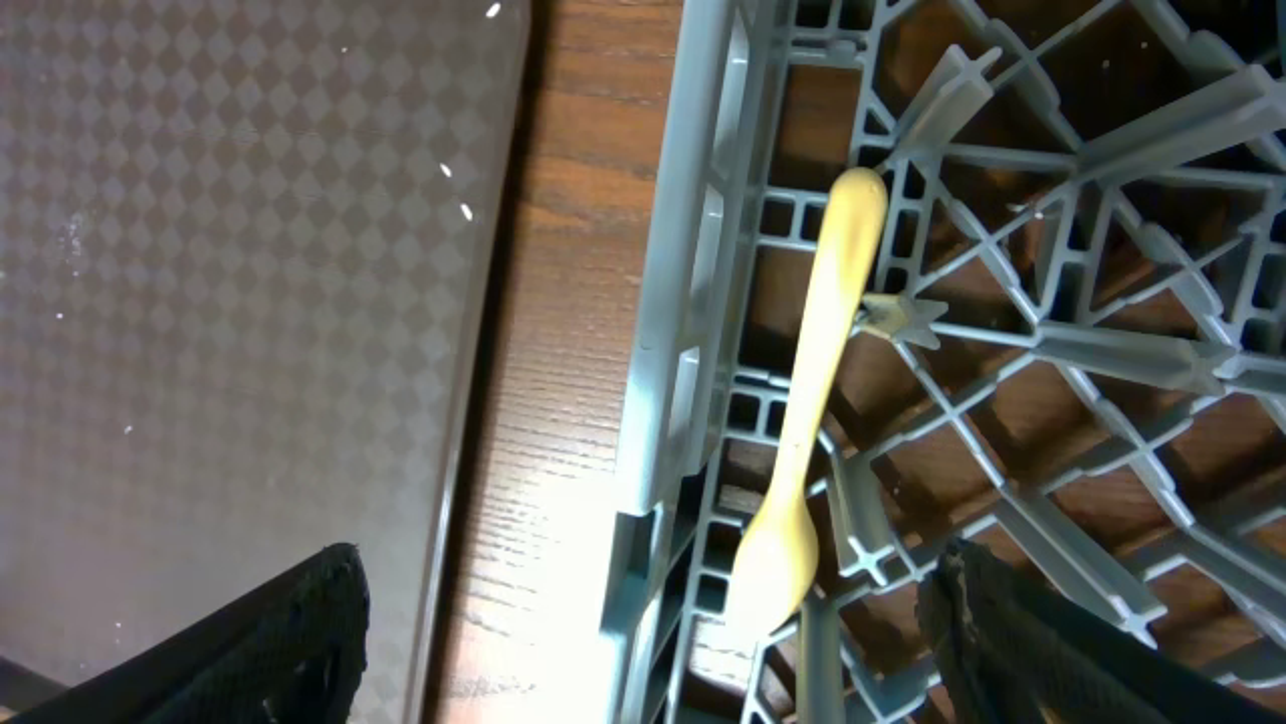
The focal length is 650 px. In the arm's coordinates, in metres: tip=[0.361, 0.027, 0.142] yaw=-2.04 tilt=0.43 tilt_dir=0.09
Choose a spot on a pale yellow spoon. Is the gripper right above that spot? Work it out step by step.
Pale yellow spoon: at (774, 566)
Going straight down, the gripper lands at: (729, 436)
Error right in the image ≈ 0.017 m
Error up in the image ≈ -0.040 m
Image right, in the arm's axes = (cos(yaw), sin(yaw)) = (cos(-2.04), sin(-2.04)) = (-0.452, -0.892)
Image up, in the arm's axes = (-sin(yaw), cos(yaw)) = (0.892, -0.452)
Move = error right × image right + error up × image up = 0.017 × (-0.452, -0.892) + (-0.040) × (0.892, -0.452) = (-0.043, 0.003) m
Target = tip + move = (0.361, 0.027) + (-0.043, 0.003) = (0.318, 0.030) m
Distance to move = √((-0.043)² + 0.003²) = 0.043 m
Lined up (within 0.02 m)? 0.043 ≥ 0.02, so no
